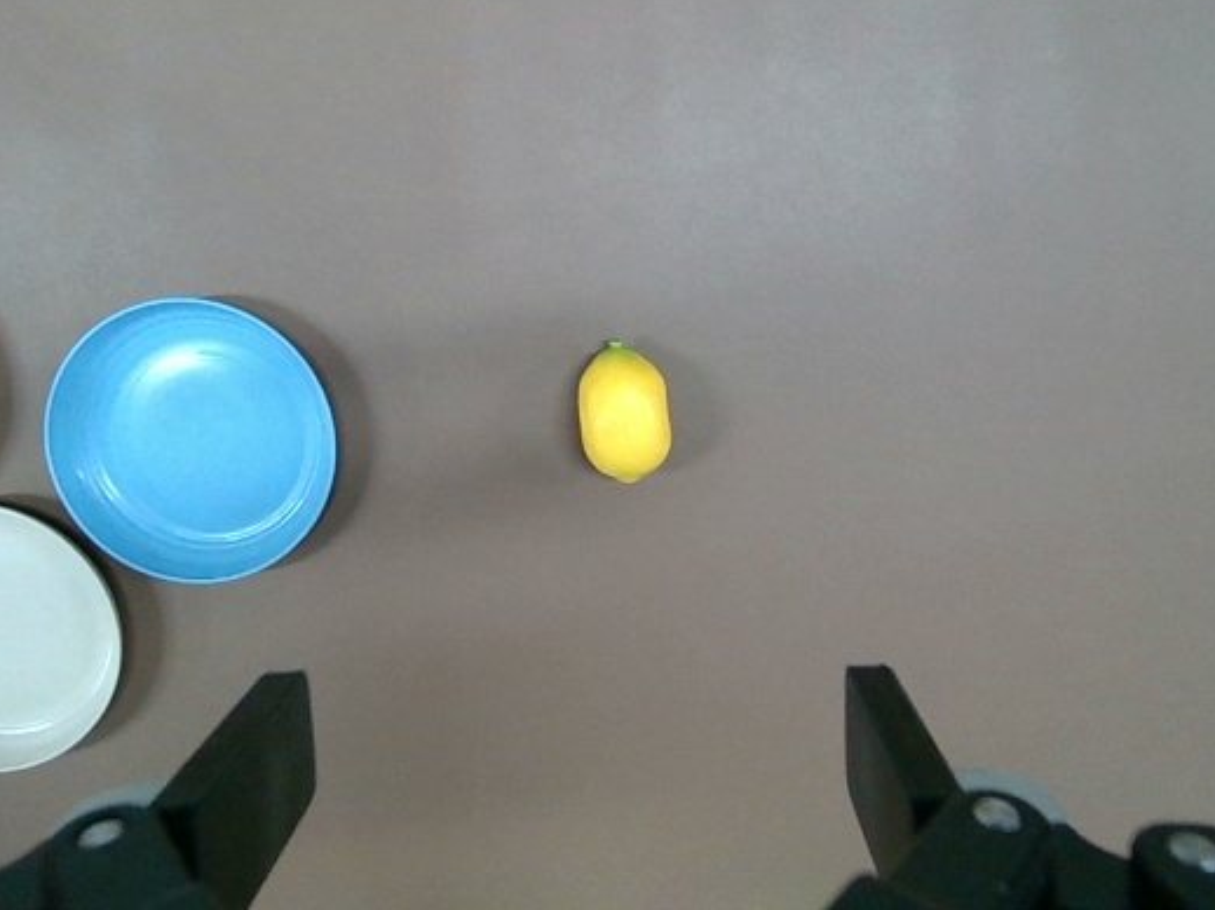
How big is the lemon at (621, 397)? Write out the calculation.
Physical size ≈ 9.4 cm
Edges: (616, 340), (630, 483)
Apparent size = sqrt((630 - 616)^2 + (483 - 340)^2) = 144 px
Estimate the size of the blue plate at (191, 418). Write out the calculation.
Physical size ≈ 19.7 cm
Edges: (45, 440), (334, 440)
Apparent size = 334 - 45 = 289 px
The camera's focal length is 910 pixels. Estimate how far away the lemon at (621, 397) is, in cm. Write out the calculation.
Depth = focal length * physical size / apparent size = 910 * 9.4 / 144 = 59.4 cm
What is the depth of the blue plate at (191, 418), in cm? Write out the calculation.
Depth = focal length * physical size / apparent size = 910 * 19.7 / 289 = 62.0 cm
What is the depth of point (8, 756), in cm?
65.4
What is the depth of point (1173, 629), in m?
0.657
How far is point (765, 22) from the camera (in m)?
0.605
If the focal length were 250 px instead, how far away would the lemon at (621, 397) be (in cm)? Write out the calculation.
Depth = focal length * physical size / apparent size = 250 * 9.4 / 144 = 16.3 cm
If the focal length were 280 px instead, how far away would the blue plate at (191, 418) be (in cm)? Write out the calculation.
Depth = focal length * physical size / apparent size = 280 * 19.7 / 289 = 19.1 cm
